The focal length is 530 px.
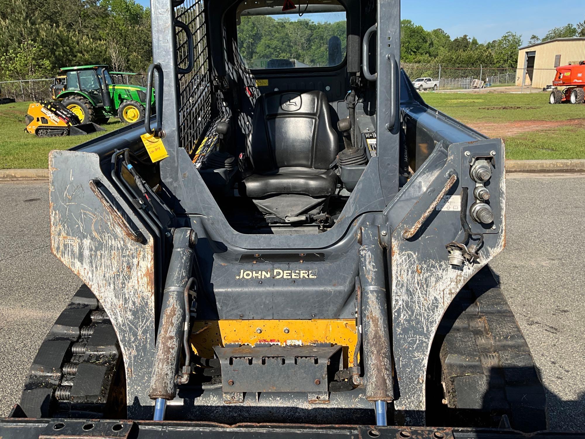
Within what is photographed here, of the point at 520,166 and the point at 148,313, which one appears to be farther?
the point at 520,166

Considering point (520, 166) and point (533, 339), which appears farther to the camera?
point (520, 166)

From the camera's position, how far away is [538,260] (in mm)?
5371

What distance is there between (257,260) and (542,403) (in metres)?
1.48

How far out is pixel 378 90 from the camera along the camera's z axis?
2756 mm

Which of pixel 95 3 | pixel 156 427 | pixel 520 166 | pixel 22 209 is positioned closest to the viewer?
pixel 156 427

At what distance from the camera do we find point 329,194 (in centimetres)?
386

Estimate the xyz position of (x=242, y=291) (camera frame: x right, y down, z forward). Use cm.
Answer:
(-25, 36, 265)

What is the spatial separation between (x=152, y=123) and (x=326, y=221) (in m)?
1.43

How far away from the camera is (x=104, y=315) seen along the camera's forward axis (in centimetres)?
289

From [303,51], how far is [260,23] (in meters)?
0.43

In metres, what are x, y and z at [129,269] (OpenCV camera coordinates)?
(-0.76, 0.23, 2.47)

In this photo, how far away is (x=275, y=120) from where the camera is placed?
445 centimetres

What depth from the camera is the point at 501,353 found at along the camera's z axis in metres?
2.40

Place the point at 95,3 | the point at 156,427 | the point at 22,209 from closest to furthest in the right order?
the point at 156,427, the point at 22,209, the point at 95,3

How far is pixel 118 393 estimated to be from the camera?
260cm

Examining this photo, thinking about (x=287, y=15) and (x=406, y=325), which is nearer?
(x=406, y=325)

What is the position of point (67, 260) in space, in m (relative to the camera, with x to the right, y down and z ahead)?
(-1.06, 0.19, 2.50)

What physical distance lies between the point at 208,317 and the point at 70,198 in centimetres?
87

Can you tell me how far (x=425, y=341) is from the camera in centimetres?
242

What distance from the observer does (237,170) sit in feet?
13.3

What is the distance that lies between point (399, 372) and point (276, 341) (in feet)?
2.10

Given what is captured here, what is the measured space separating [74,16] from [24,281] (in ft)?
184
